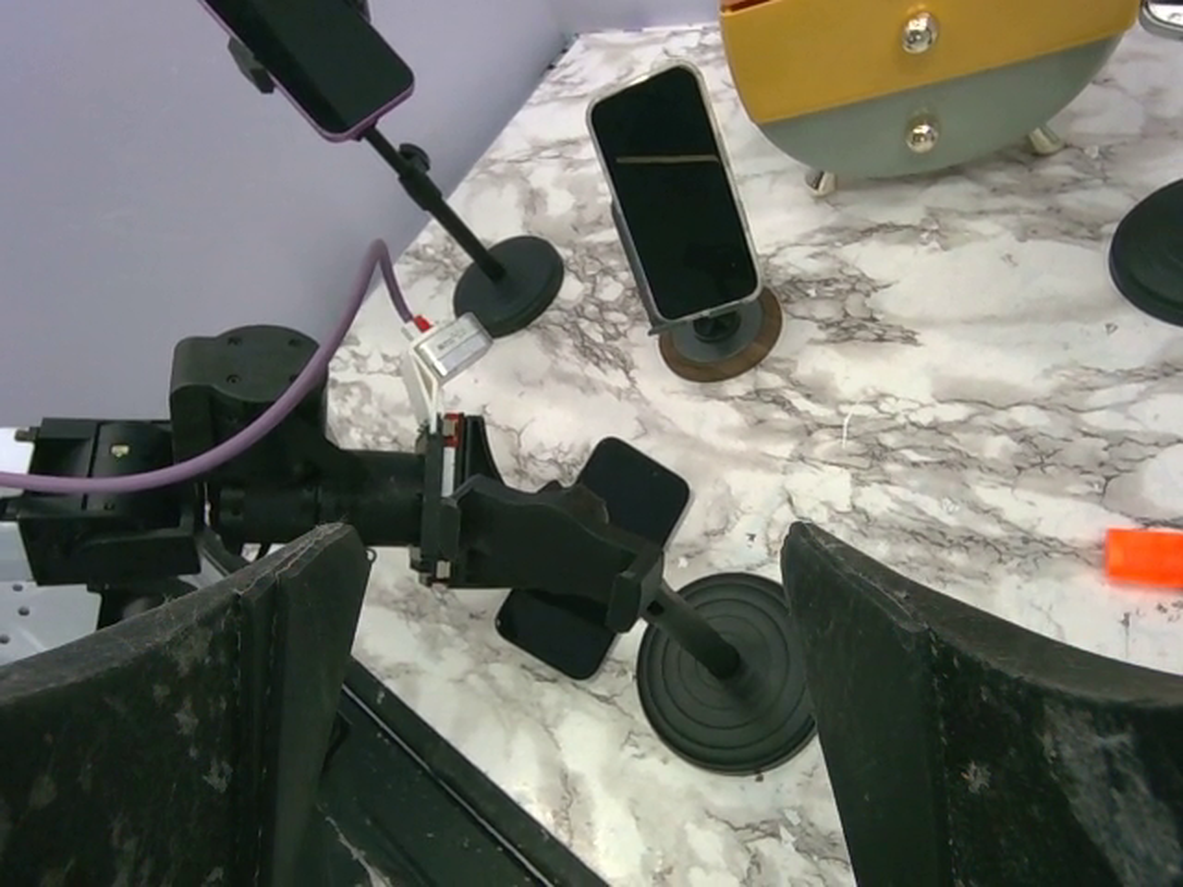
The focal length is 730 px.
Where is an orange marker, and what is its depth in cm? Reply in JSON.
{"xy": [1139, 555], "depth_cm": 34.7}
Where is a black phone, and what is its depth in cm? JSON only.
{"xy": [561, 629], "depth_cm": 46.1}
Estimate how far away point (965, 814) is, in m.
0.077
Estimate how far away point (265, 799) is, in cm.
10.5
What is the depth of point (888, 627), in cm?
9.6
